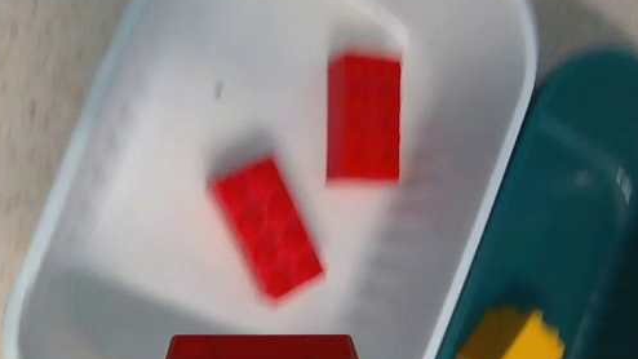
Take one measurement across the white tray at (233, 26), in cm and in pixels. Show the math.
True size ≈ 16.4 cm
Edges: (80, 118), (470, 264)
Size in the image = √((470 − 80)² + (264 − 118)²) = 416 px
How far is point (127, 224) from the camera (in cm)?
23.1
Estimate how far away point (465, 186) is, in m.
0.227
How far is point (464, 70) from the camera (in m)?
0.243
